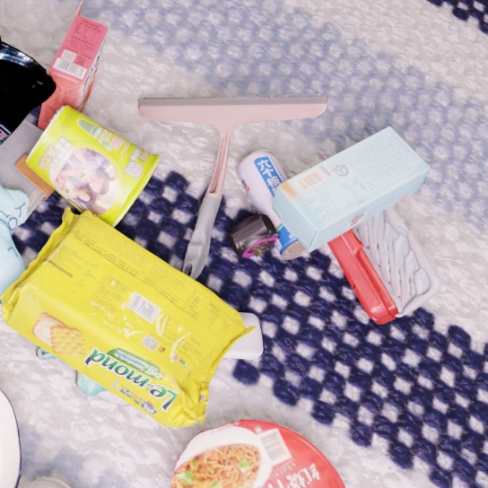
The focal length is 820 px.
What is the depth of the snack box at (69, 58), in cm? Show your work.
Edge pixels: (81, 2), (51, 118)
True size ≈ 14.5 cm
Size in pixels = sqrt((81 - 51)^2 + (118 - 2)^2) = 120 px
Depth = focal length * true size / size in pixels = 820 * 14.5 / 120 = 99.1 cm
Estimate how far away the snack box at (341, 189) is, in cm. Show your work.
Edge pixels: (282, 225), (414, 151)
True size ≈ 17.8 cm
Size in pixels = sqrt((414 - 282)^2 + (225 - 151)^2) = 151 px
Depth = focal length * true size / size in pixels = 820 * 17.8 / 151 = 96.7 cm
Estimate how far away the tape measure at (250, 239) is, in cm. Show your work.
Edge pixels: (233, 247), (274, 226)
True size ≈ 5.5 cm
Size in pixels = sqrt((274 - 233)^2 + (247 - 226)^2) = 46 px
Depth = focal length * true size / size in pixels = 820 * 5.5 / 46 = 98.0 cm
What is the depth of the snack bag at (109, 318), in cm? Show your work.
Edge pixels: (6, 291), (204, 418)
True size ≈ 24.5 cm
Size in pixels = sqrt((204 - 6)^2 + (418 - 291)^2) = 235 px
Depth = focal length * true size / size in pixels = 820 * 24.5 / 235 = 85.5 cm
